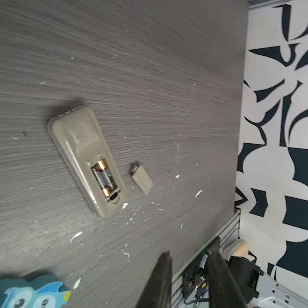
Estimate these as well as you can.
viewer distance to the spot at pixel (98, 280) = 0.304 m
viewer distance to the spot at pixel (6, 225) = 0.219 m
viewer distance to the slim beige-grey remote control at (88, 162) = 0.247 m
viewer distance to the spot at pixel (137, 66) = 0.309 m
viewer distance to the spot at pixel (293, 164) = 0.625 m
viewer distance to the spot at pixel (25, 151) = 0.221 m
